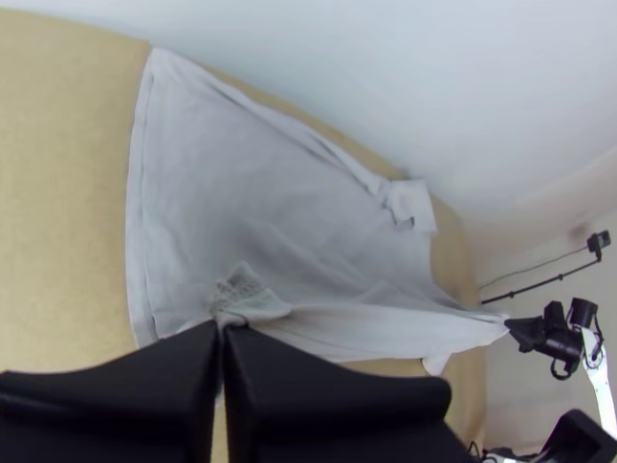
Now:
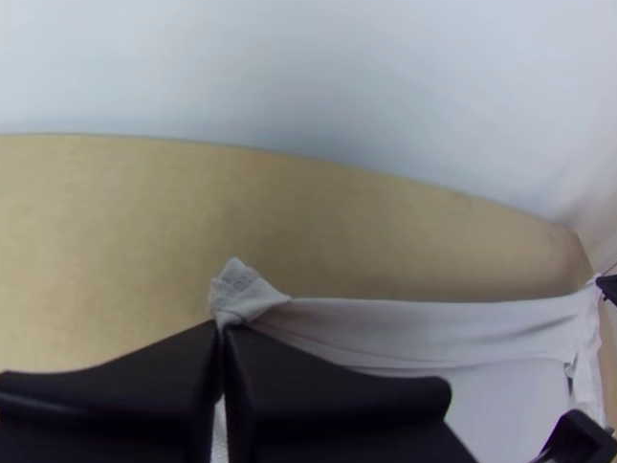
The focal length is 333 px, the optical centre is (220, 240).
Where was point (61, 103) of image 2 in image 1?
[108, 13]
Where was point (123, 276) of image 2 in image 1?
[128, 100]
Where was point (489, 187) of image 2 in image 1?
[369, 143]
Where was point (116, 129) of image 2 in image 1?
[132, 35]
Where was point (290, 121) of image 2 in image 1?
[230, 57]
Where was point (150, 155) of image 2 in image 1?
[150, 53]
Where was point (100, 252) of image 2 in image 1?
[119, 88]
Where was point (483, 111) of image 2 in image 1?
[363, 84]
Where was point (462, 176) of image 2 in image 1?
[344, 126]
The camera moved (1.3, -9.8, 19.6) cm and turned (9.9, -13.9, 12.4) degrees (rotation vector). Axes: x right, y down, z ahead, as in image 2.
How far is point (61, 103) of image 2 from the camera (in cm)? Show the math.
Same point in image 1: (108, 13)
Lens distortion: too large to triangulate
Depth ≈ 21.9 cm
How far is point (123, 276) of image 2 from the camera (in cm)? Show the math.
Same point in image 1: (128, 100)
Lens distortion: too large to triangulate
Depth ≈ 17.8 cm
